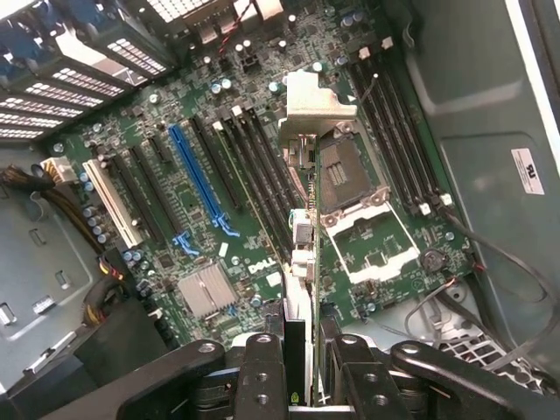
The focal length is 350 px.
closer one? the point at (23, 332) / the point at (265, 115)
the point at (23, 332)
How far does the motherboard at (248, 258) lie from the point of view of this shot? A rough figure will do.
approximately 33 centimeters
Camera distance of the open CPU socket at (350, 174)? A rough figure will do.
approximately 31 centimeters
What's the spatial distance between the open CPU socket at (350, 174) and the point at (272, 243)? A rough figure will do.
approximately 9 centimeters
